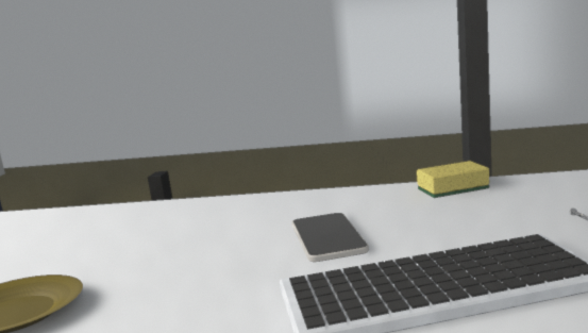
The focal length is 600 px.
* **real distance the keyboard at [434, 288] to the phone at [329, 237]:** 21.8 cm
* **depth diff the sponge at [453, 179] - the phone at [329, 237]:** 13.8 cm
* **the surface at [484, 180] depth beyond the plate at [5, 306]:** 22.6 cm
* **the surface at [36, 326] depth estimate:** 61.9 cm
